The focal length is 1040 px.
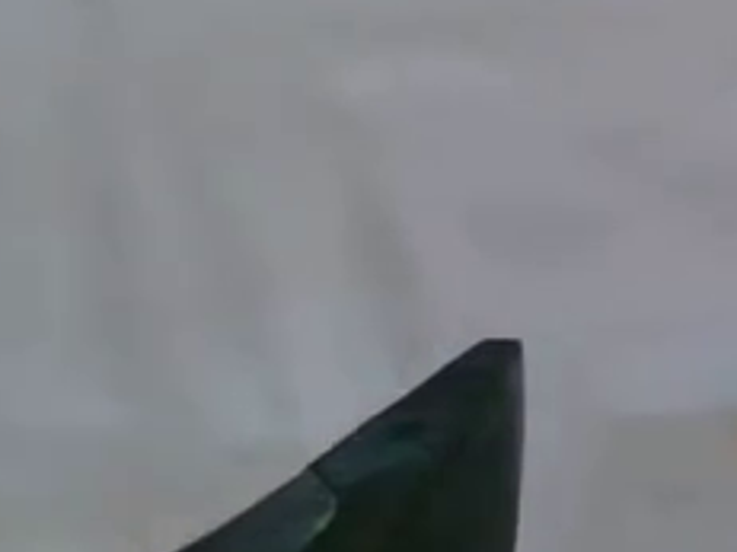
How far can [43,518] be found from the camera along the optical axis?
0.563 ft

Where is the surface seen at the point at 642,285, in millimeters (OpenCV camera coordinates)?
(43, 2, 158)

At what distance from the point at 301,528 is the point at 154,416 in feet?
0.34

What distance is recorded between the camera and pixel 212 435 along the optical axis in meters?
0.17

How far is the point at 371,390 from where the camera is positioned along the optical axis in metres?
0.17

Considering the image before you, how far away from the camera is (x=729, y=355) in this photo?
0.16 metres

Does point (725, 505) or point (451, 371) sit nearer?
point (451, 371)

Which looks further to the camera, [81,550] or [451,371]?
[81,550]

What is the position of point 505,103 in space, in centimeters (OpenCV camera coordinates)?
(2.2, -2.7, 16.3)

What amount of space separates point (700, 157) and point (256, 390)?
0.08 meters

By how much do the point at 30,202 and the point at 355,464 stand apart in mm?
112

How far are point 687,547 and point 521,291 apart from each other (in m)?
0.05

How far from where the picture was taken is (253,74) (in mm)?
169

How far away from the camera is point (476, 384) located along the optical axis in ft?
0.30

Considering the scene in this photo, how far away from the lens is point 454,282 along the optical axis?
0.535 feet

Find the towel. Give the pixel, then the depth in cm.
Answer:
(390, 30), 16.6 cm

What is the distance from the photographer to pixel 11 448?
173 millimetres

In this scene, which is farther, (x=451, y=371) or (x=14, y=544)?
(x=14, y=544)
